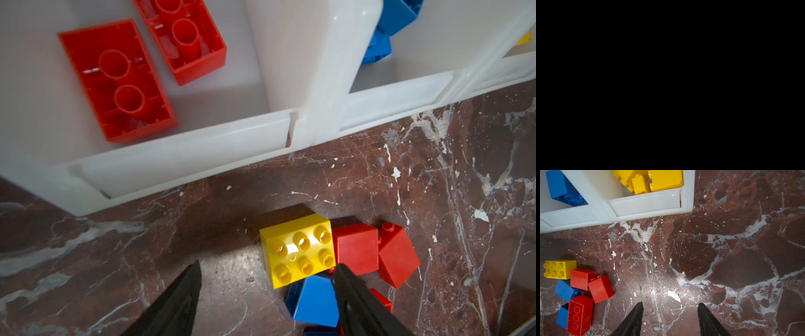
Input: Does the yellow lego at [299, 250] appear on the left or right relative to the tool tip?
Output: right
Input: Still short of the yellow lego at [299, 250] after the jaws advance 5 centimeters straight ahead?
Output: No.
